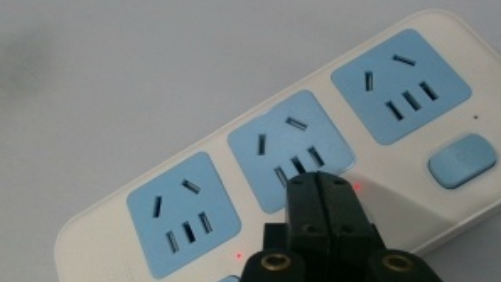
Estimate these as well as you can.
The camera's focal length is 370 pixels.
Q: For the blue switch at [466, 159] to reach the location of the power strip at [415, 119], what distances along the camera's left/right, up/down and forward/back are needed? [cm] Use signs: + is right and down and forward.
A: (-1.2, -1.3, +0.8)
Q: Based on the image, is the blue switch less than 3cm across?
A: Yes
